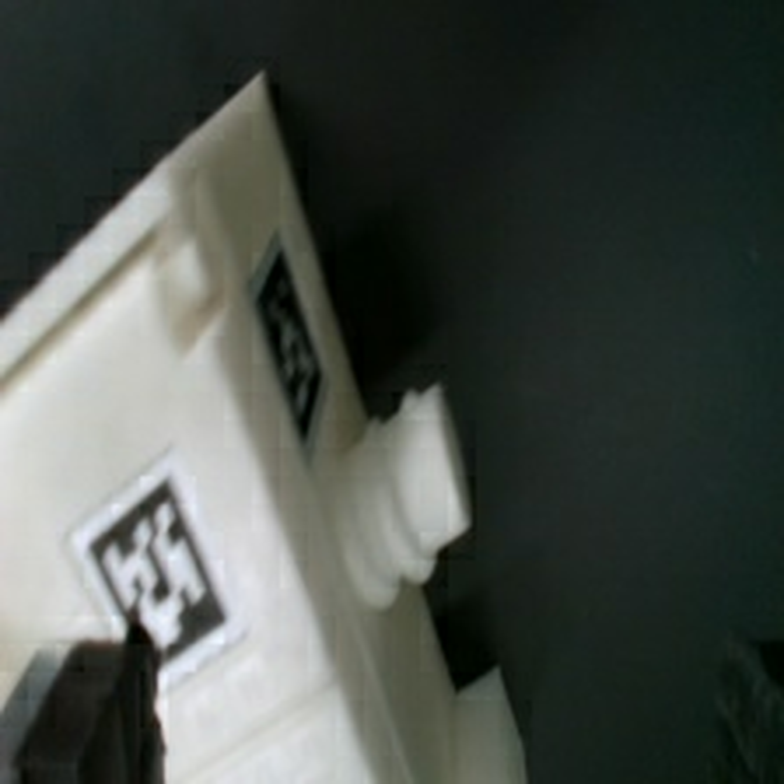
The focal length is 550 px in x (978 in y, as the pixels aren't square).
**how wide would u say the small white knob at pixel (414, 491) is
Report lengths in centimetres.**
About 2.8 cm

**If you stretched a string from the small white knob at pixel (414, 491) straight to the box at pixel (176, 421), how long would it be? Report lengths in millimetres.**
About 49 mm

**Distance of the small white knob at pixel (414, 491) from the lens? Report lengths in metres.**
About 0.120 m

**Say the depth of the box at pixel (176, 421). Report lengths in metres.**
About 0.096 m

